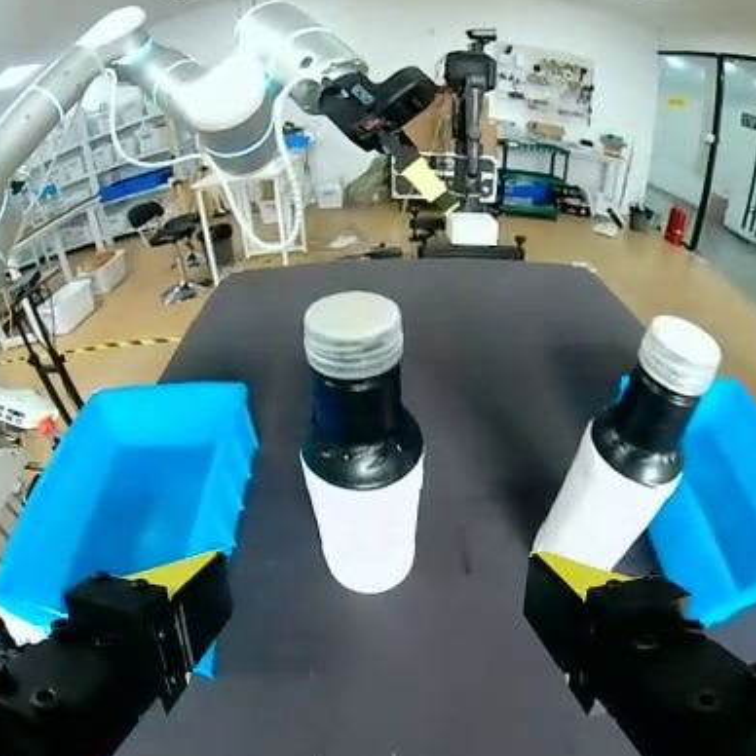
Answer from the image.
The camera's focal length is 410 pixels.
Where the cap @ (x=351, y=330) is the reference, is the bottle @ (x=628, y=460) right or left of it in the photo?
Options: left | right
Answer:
right
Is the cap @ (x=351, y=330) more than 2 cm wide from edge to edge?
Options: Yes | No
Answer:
Yes
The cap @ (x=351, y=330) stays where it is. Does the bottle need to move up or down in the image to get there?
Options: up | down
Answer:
up
